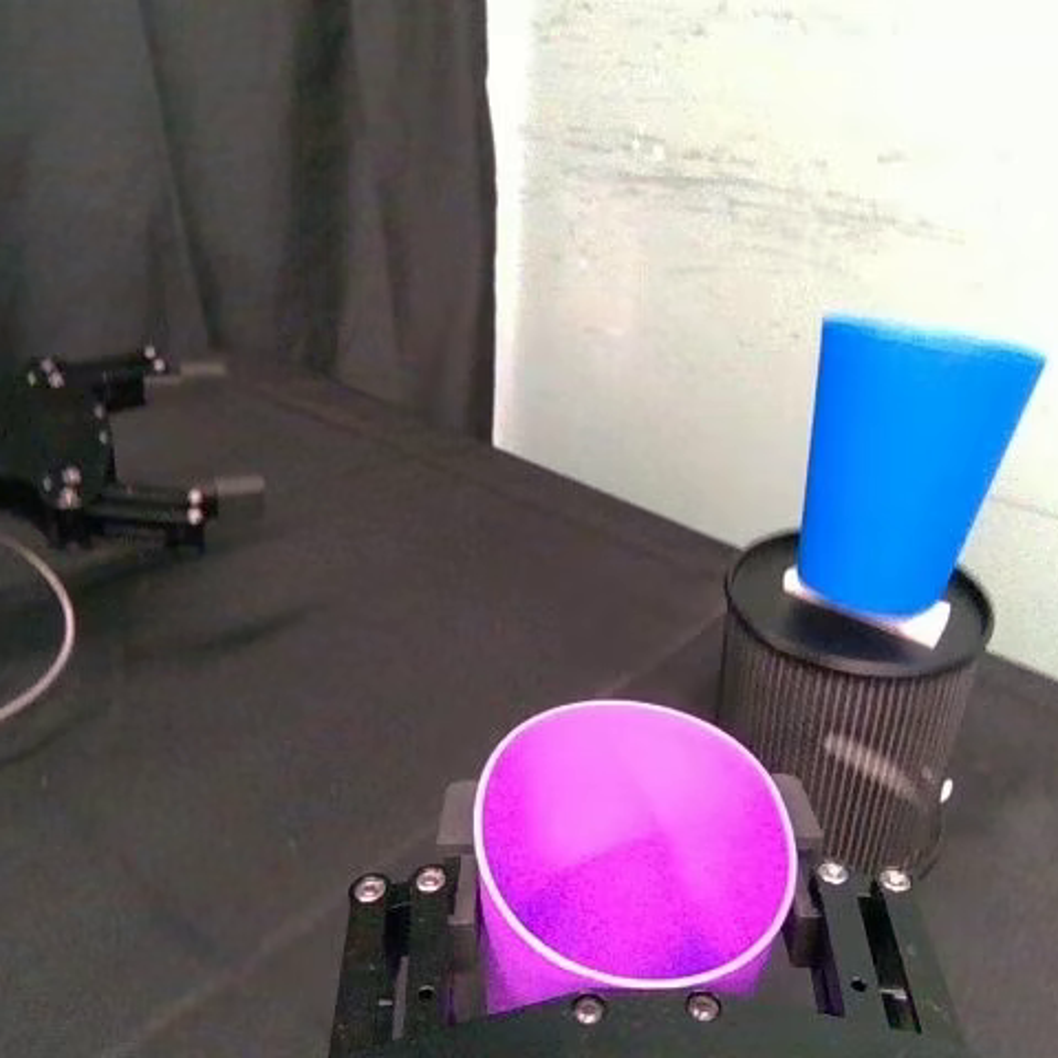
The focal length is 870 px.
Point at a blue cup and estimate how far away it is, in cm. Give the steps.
Location: (920, 408)
Edge pixels: (813, 457), (989, 486)
Size in pixels = sqrt((989 - 813)**2 + (486 - 457)**2) = 178 px
Actual size ~ 4.9 cm
Distance = focal length * actual size / size in pixels = 870 * 4.9 / 178 = 23.9 cm
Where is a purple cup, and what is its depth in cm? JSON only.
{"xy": [635, 838], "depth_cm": 17.2}
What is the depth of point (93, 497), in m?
0.31
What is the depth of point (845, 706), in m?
0.25
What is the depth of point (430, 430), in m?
0.66
